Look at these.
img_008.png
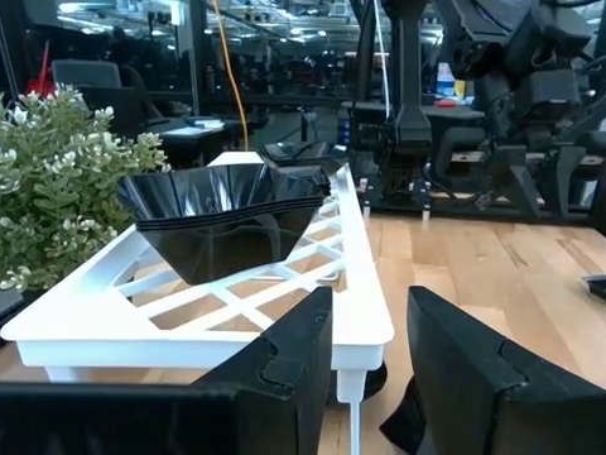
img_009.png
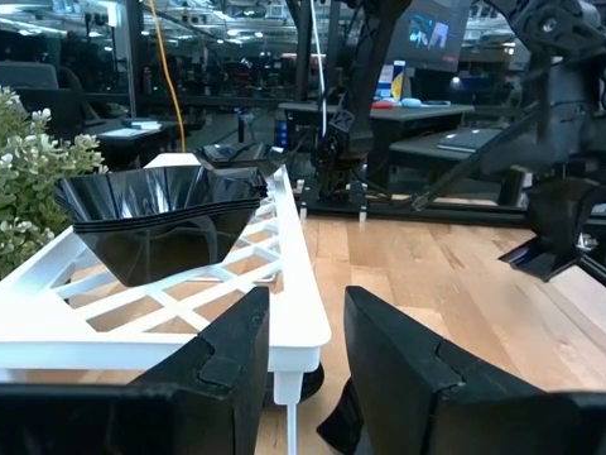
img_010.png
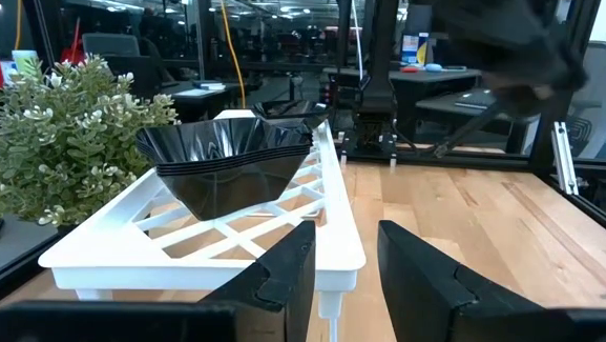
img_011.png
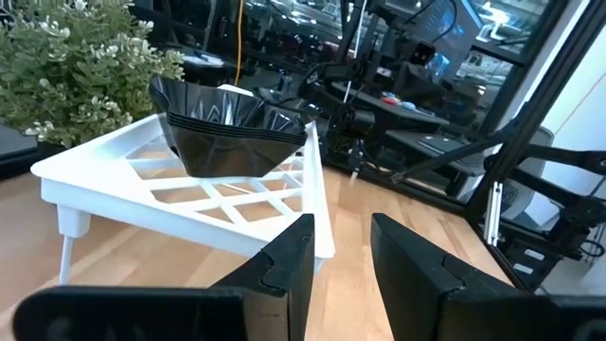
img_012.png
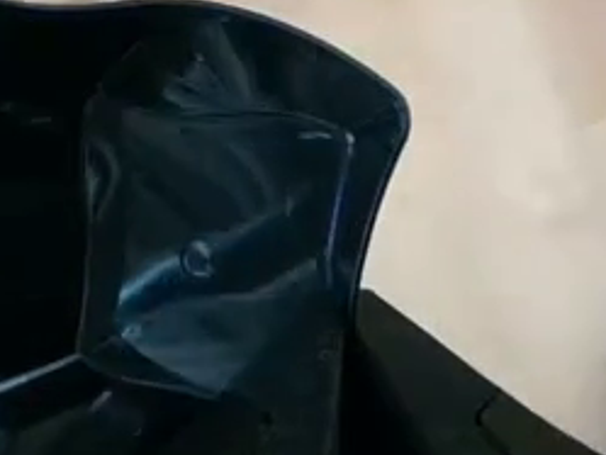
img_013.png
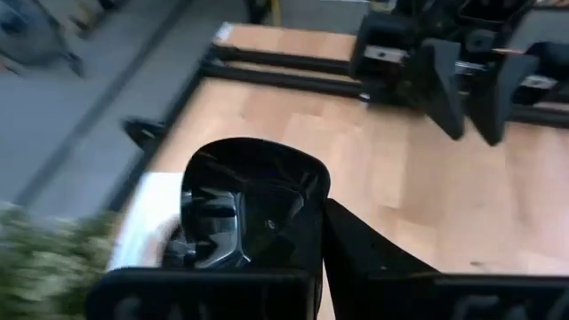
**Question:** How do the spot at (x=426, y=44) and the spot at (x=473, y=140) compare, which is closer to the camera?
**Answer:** spot at (x=426, y=44)

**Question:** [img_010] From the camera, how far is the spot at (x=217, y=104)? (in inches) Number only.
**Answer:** 88.5

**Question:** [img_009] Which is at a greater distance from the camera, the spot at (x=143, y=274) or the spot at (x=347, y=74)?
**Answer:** spot at (x=347, y=74)

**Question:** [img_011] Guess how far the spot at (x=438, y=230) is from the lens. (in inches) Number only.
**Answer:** 25.4

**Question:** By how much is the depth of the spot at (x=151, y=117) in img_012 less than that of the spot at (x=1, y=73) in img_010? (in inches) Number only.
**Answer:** 88.4

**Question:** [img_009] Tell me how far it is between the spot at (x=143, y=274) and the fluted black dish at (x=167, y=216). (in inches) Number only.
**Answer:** 1.3

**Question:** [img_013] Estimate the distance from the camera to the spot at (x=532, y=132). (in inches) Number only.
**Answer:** 17.2

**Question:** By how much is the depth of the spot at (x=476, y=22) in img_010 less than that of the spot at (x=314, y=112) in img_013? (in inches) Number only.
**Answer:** 10.9

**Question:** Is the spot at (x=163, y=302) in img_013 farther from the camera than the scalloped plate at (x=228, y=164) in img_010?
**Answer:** no

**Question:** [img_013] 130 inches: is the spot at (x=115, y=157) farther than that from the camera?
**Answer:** no

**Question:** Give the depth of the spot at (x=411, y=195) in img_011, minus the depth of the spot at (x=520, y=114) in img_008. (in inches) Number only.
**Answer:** 14.6

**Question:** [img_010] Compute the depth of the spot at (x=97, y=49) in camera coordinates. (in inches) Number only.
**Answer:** 137.0

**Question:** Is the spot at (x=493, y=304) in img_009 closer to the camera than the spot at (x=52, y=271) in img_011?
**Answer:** no

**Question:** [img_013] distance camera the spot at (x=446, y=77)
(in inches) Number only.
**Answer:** 9.1

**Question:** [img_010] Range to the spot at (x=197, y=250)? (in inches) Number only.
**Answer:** 6.7

